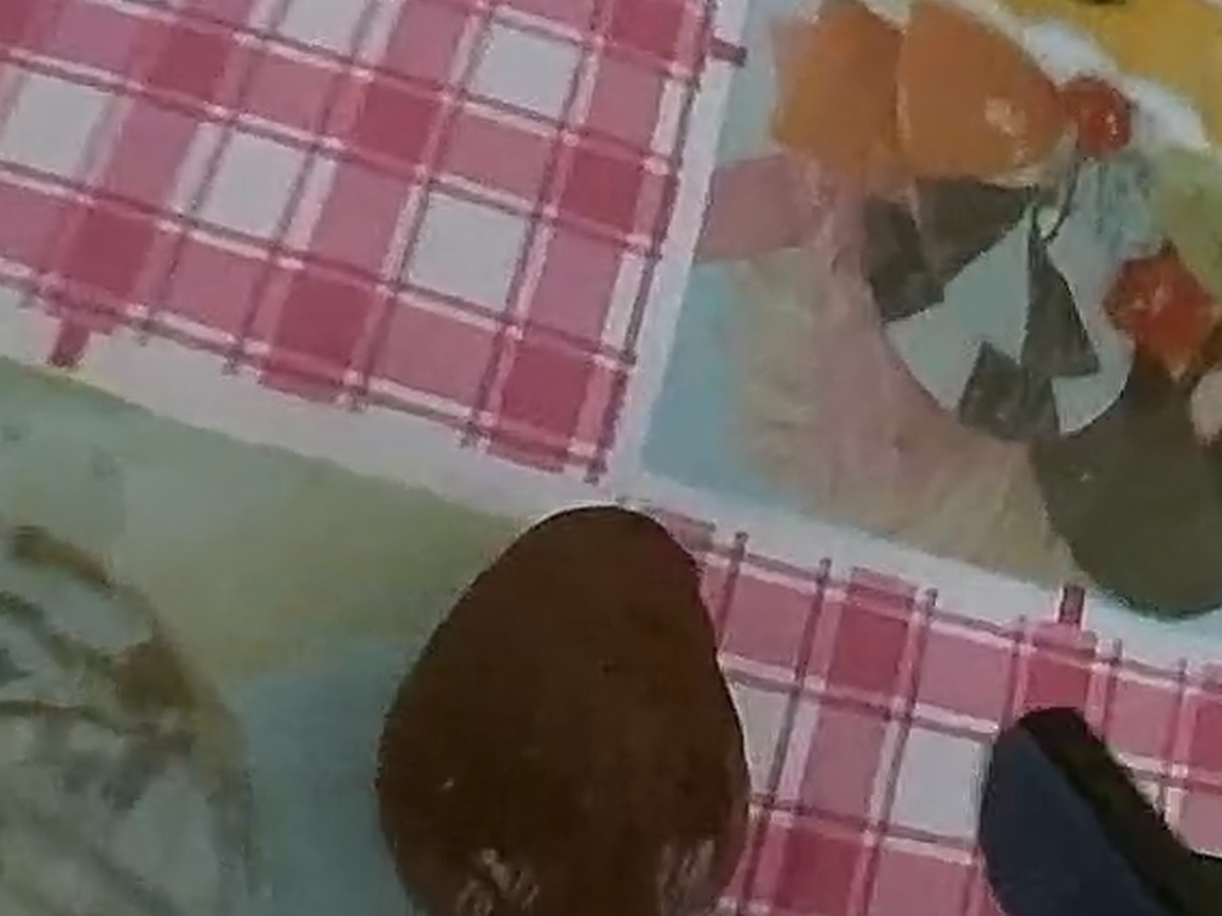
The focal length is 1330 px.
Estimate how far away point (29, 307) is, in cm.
14.4
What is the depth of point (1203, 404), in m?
0.16
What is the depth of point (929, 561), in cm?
14.7
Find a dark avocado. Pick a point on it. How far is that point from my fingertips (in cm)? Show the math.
Where the fingertips would meet: pixel (448, 673), depth ≈ 13.1 cm
Dark avocado: pixel (561, 738), depth ≈ 10.9 cm
Ahead = object depth - fingertip depth = 10.9 - 13.1 = -2.2 cm
Right of the fingertips ≈ 1.0 cm
Down from the fingertips ≈ 0.0 cm
Straight-line distance = sqrt(ahead^2 + right^2 + down^2) = sqrt((-2.2)^2 + 1.0^2 + 0.0^2) = 2.4 cm
